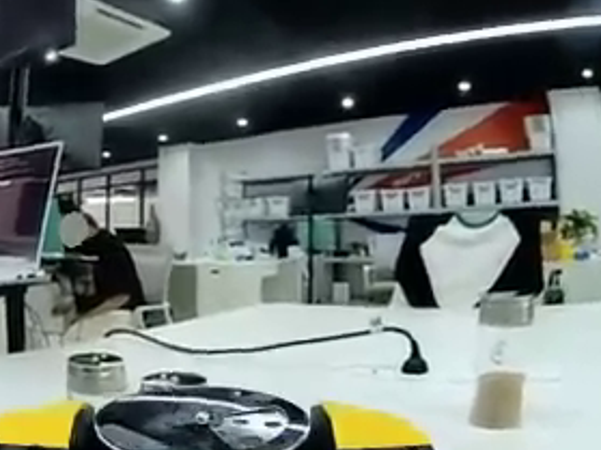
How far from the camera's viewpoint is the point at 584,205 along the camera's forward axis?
4357mm

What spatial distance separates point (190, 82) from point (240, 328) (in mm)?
4479

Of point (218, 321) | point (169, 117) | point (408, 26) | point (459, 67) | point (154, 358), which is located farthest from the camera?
point (169, 117)

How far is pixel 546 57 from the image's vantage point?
4.47 metres

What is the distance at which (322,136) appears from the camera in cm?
597.6

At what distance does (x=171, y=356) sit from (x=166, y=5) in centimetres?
335.8

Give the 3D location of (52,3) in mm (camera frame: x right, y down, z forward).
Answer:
(-405, -382, 621)

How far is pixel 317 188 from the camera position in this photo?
13.633 feet

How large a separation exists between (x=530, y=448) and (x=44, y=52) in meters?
0.87

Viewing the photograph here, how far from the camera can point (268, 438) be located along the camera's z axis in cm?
9.0

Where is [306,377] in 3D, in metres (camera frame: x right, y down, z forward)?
(0.014, 0.201, 0.580)

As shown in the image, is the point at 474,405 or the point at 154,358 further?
the point at 154,358

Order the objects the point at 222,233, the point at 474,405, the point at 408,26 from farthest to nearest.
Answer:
the point at 222,233, the point at 408,26, the point at 474,405

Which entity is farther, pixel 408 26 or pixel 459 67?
pixel 459 67

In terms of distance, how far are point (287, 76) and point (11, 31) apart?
4.78 metres

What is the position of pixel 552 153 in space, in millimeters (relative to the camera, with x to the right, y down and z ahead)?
(2913, -741, 4566)

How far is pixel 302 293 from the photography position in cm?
463.0

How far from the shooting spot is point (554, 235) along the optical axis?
275.9 cm

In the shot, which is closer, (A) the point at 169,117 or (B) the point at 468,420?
(B) the point at 468,420

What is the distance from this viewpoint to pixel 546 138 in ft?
15.13

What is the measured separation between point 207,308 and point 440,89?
12.804ft

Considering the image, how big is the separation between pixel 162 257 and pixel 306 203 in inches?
70.77

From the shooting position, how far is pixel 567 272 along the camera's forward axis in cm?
251.3
